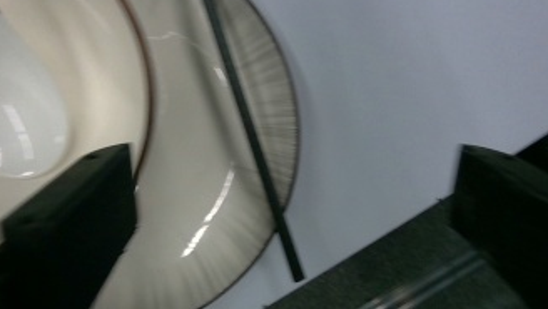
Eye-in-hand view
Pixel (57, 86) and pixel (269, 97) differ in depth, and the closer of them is pixel (57, 86).
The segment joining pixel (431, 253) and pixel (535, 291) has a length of 35.4 inches.
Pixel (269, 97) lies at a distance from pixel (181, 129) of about 1.8 inches.
